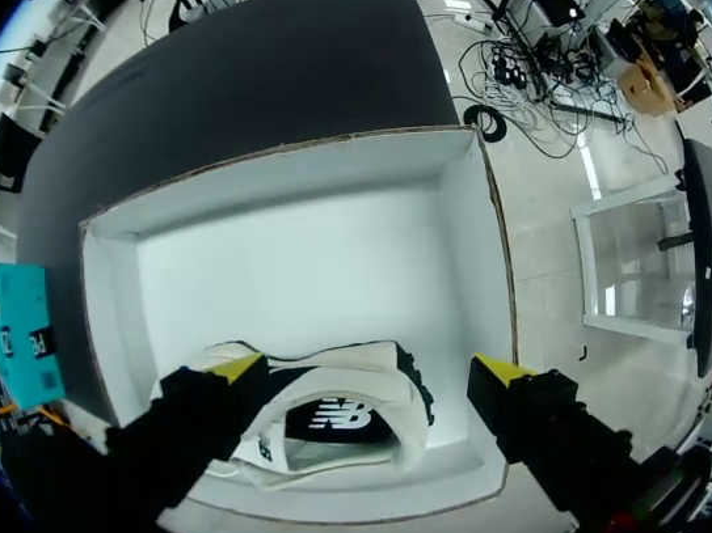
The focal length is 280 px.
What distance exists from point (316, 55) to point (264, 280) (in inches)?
11.03

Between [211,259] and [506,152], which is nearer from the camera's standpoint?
[211,259]

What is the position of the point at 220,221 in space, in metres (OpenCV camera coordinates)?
(-0.146, -0.047, 0.270)

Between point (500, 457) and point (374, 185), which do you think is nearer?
point (500, 457)

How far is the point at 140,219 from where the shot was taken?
0.735ft

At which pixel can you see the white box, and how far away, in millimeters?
[492,229], 164 millimeters

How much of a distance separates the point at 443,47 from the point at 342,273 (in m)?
1.413

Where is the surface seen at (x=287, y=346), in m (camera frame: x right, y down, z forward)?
(-0.068, 0.079, 0.261)

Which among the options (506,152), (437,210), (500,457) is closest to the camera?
(500,457)

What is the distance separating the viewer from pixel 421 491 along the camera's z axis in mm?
182

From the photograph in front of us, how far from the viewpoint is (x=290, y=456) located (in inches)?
7.38

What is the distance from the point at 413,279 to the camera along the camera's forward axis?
0.845ft

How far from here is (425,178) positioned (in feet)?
0.835

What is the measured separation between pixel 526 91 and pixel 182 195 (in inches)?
60.40

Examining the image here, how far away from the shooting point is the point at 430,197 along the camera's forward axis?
0.260 metres

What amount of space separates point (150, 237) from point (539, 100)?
1.617 m

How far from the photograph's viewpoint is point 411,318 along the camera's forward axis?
0.837 feet

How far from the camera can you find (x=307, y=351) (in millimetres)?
260
